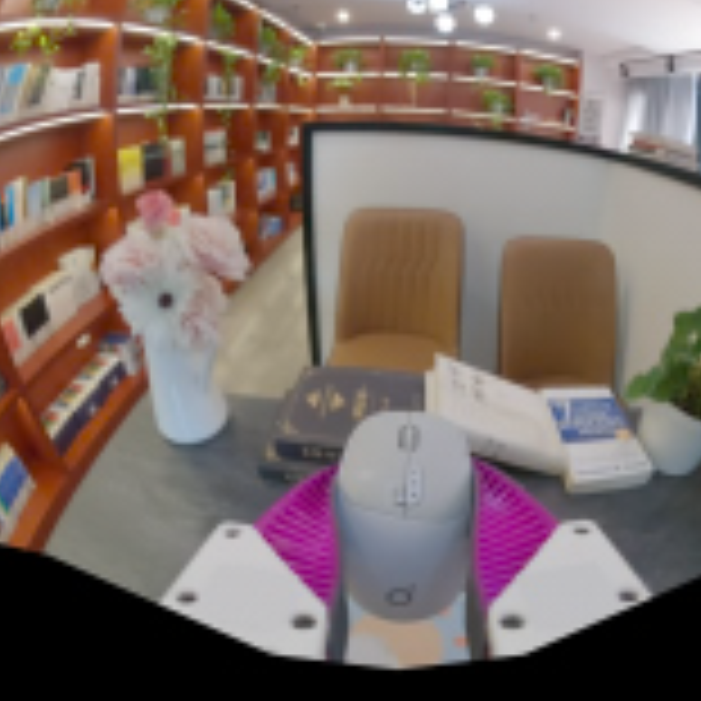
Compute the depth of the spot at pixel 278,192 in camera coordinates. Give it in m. 3.67
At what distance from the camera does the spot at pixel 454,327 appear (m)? 1.29
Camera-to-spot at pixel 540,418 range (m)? 0.53
